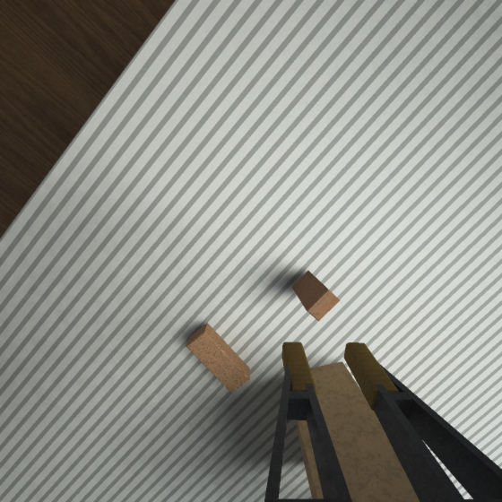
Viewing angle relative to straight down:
11 deg
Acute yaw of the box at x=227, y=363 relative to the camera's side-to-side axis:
51 deg
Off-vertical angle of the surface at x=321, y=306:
89 deg
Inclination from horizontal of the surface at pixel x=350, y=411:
90 deg
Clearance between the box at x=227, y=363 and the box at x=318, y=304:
0.085 m
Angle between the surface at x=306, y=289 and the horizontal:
90 deg
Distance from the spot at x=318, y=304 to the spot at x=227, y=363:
0.107 m
